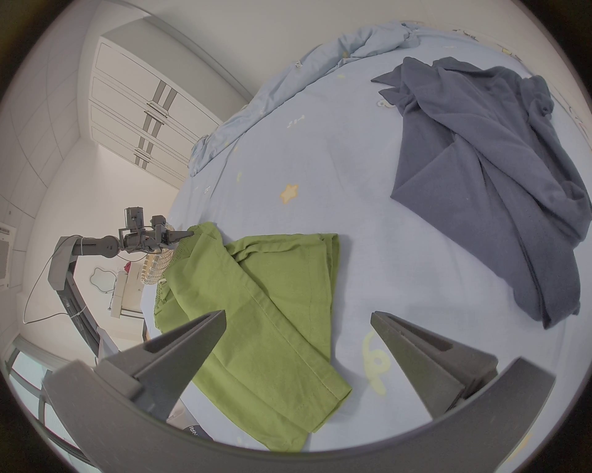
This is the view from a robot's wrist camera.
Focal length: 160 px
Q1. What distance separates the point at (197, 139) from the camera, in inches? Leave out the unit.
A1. 47.9

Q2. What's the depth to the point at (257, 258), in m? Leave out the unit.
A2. 0.209

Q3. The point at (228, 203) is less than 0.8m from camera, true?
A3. Yes

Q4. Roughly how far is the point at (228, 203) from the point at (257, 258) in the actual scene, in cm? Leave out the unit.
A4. 22.1

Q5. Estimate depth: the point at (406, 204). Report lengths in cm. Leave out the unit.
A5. 13.0

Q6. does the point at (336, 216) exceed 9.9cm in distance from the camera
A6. Yes

